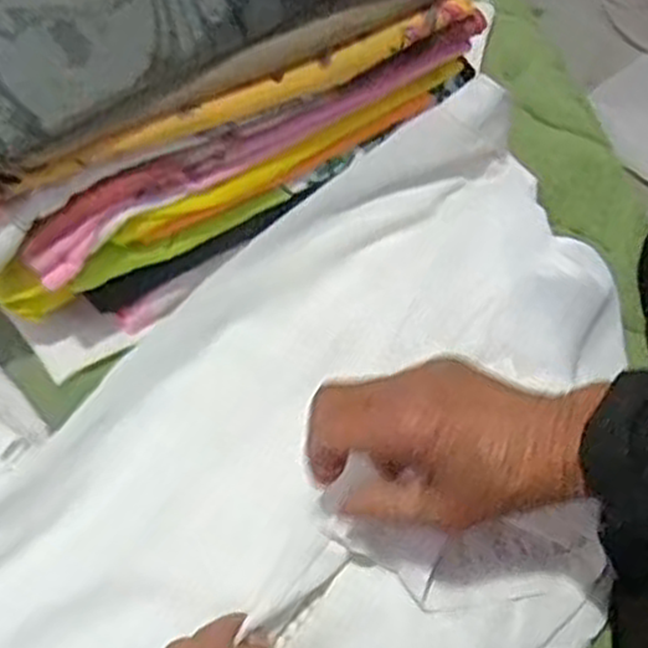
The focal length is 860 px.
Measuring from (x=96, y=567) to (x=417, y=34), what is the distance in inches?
12.81

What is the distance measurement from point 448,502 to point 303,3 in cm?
23.9

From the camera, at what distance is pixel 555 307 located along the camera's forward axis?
45.8 centimetres

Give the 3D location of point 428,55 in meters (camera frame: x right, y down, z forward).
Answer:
(0.059, -0.144, 0.480)

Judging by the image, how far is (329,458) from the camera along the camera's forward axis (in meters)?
0.377

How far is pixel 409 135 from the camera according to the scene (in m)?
0.511

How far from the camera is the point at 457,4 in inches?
17.97

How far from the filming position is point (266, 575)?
445 mm

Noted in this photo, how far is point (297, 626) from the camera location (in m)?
0.448

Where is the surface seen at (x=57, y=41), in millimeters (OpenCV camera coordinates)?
(-110, -119, 408)

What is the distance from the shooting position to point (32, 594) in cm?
47.4

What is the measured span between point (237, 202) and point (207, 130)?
0.054m

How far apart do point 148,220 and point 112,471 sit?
0.135 metres

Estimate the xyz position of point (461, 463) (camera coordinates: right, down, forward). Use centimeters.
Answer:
(5.6, 5.7, 34.5)

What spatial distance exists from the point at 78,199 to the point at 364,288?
0.505ft

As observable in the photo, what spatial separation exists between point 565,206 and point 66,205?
28.8 centimetres

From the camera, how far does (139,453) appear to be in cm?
48.6

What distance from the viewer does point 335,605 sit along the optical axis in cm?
43.9
